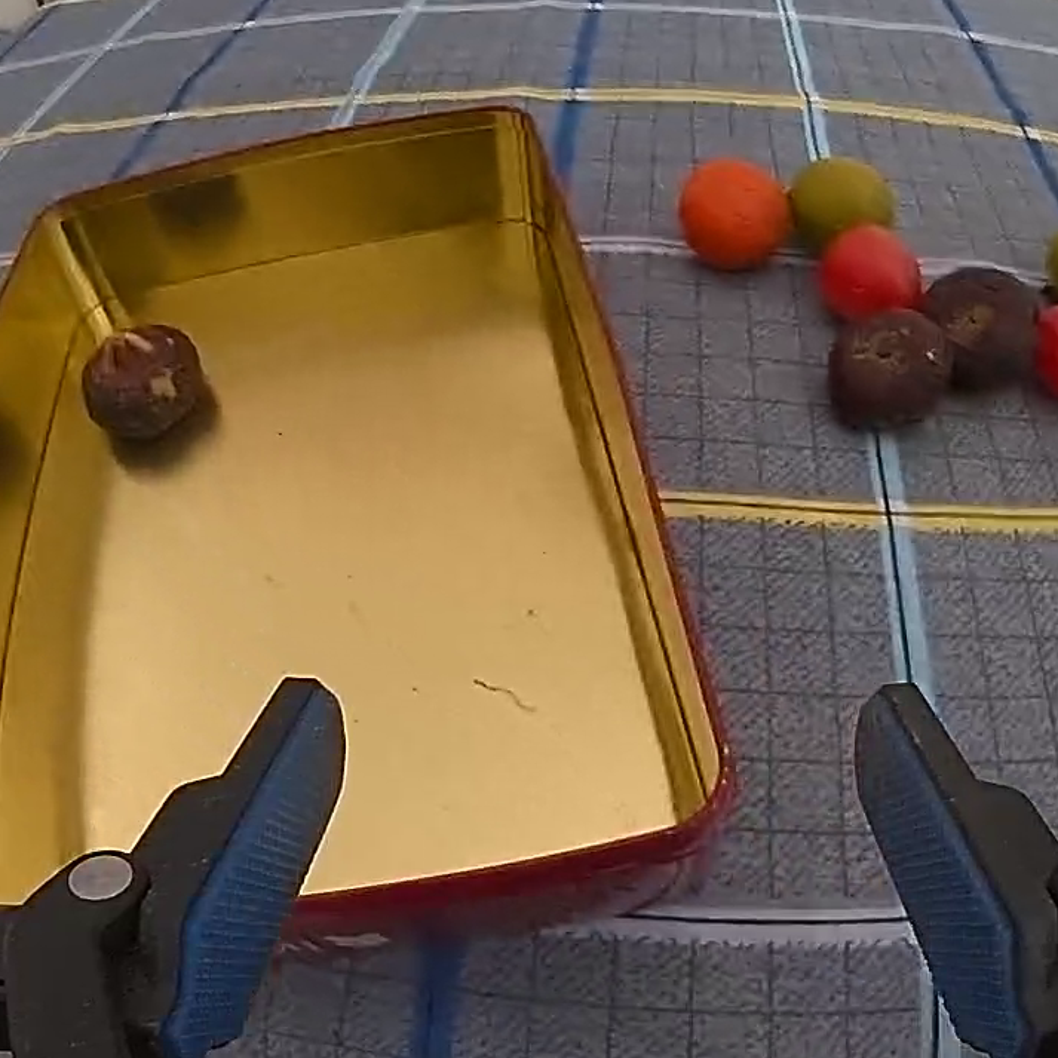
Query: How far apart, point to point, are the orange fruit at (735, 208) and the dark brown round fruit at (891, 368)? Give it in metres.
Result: Approximately 0.079 metres.
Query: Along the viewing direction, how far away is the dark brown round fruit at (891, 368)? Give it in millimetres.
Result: The dark brown round fruit at (891, 368) sits about 244 millimetres away.
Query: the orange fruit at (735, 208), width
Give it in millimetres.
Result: Somewhere near 37 millimetres.
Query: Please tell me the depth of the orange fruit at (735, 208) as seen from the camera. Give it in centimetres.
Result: The depth is 28.5 centimetres.
